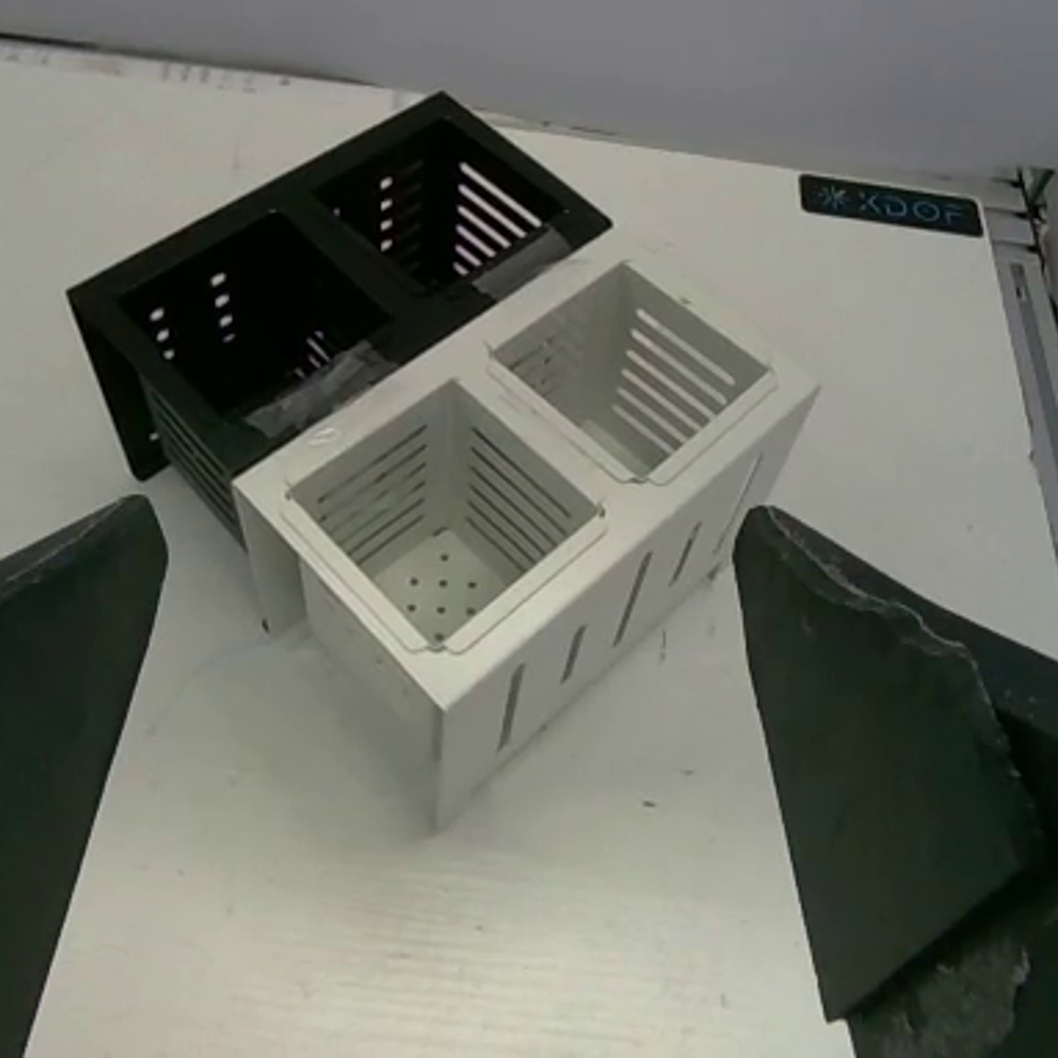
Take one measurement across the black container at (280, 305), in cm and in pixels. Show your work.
Real size: about 21.1 cm
Edge pixels: (123, 438), (492, 131)
Size in pixels = sqrt((492 - 123)^2 + (438 - 131)^2) = 480 px
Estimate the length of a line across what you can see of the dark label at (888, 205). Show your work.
Real size: about 10.9 cm
Edge pixels: (802, 192), (980, 219)
Size in pixels = sqrt((980 - 802)^2 + (219 - 192)^2) = 180 px
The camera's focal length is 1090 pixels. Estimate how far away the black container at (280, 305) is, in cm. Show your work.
Distance from the camera = focal length * real size / size in pixels = 1090 * 21.1 / 480 = 47.9 cm
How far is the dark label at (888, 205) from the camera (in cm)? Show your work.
Distance from the camera = focal length * real size / size in pixels = 1090 * 10.9 / 180 = 66.0 cm
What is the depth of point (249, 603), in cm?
47.2
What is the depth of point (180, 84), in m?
0.676
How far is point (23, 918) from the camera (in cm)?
10.8
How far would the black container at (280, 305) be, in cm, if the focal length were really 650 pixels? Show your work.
Distance from the camera = focal length * real size / size in pixels = 650 * 21.1 / 480 = 28.6 cm
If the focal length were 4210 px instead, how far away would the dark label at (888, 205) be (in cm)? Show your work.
Distance from the camera = focal length * real size / size in pixels = 4210 * 10.9 / 180 = 254.9 cm
